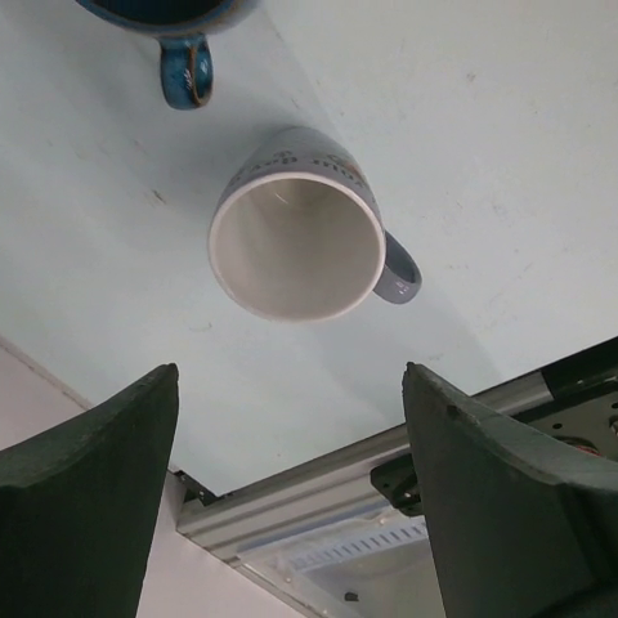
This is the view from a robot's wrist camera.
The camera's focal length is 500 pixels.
Is it wrong to say the white mug at pixel (301, 247) isn't to the left of the blue mug at pixel (179, 25)?
Answer: no
In image coordinates where x increases rightward, what sign, negative or positive, does the horizontal displacement from the blue mug at pixel (179, 25) to the white mug at pixel (301, 247) have?
Answer: positive
If the image is covered over from the top downward, is the white mug at pixel (301, 247) hidden before the blue mug at pixel (179, 25)?
Answer: no
